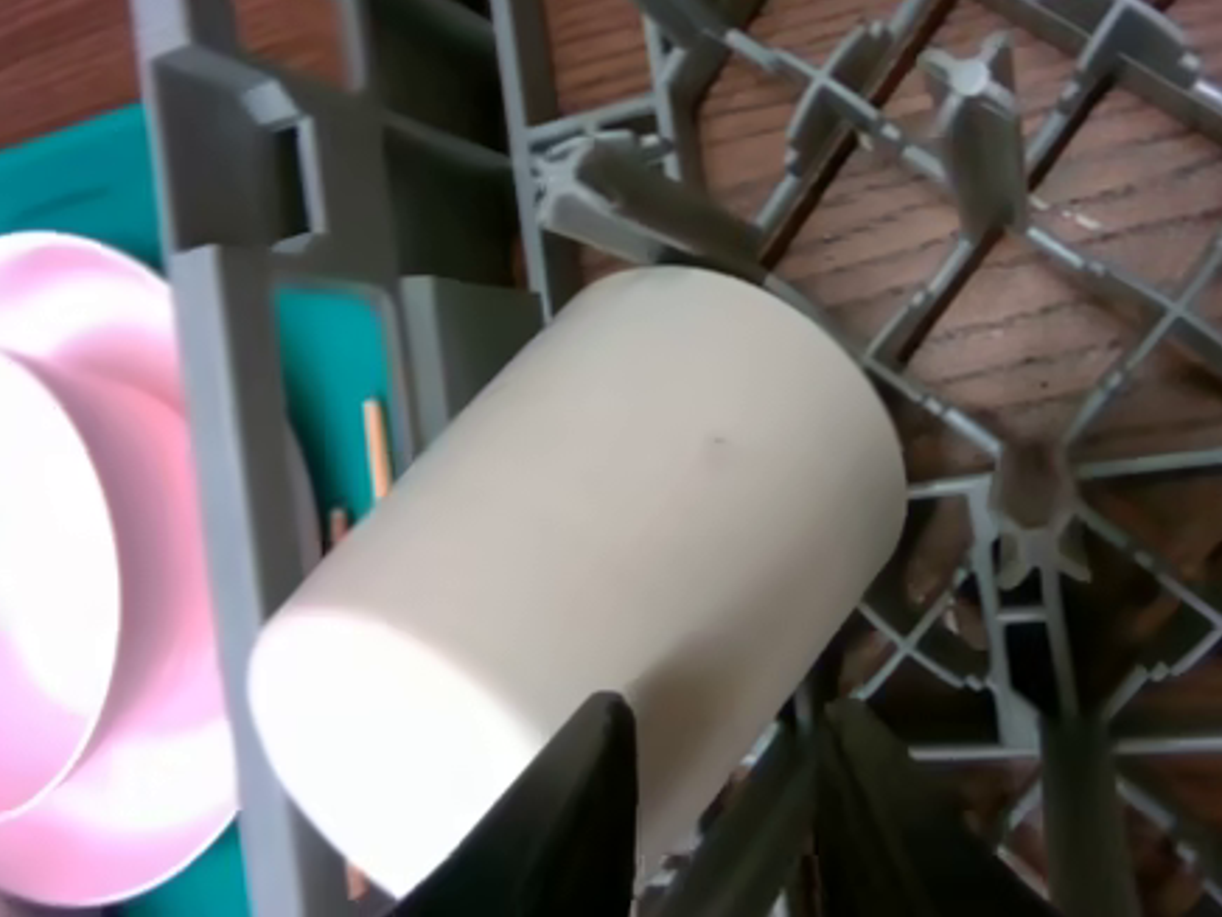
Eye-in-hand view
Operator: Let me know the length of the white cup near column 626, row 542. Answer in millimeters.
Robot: 97 millimetres
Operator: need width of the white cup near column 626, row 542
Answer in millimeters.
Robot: 60 millimetres
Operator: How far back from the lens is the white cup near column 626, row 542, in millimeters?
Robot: 114 millimetres
